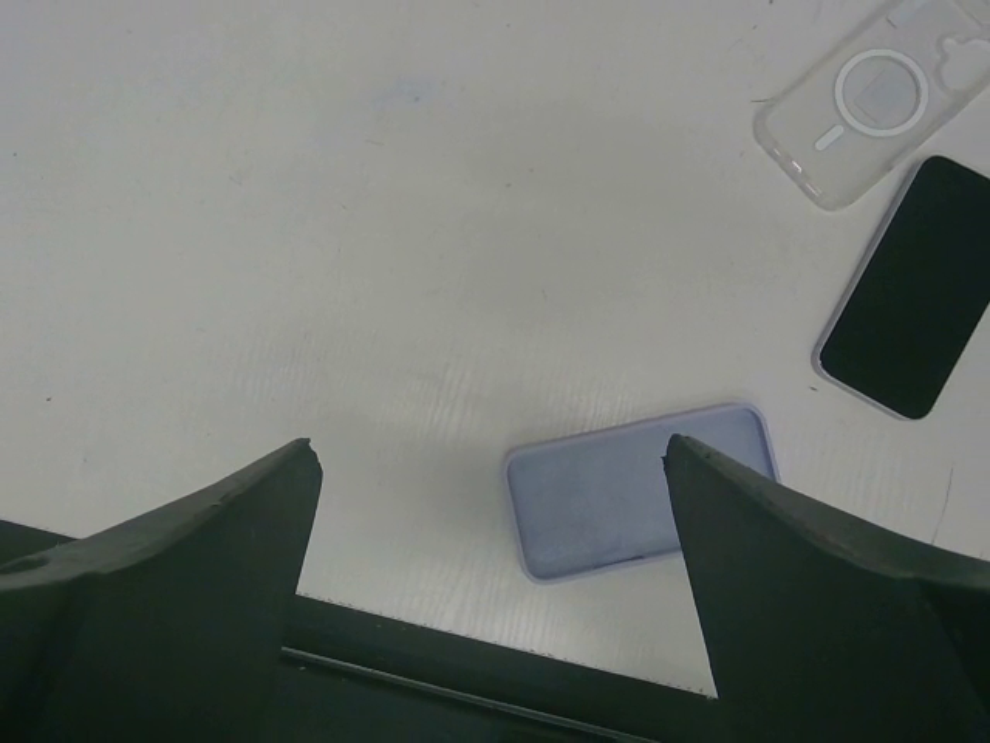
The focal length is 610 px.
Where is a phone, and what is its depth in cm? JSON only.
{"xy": [905, 321], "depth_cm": 34.2}
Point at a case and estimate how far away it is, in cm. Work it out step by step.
Position in the image: (913, 65)
Edges: (847, 39), (929, 136)
Size in the image = √((929 - 847)² + (136 - 39)²) = 127 px
Physical size ≈ 7.6 cm
Depth = focal length · physical size / size in the image = 610 · 7.6 / 127 = 36.5 cm
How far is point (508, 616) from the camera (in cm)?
33.7
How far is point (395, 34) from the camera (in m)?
0.367
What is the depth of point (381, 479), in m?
0.345
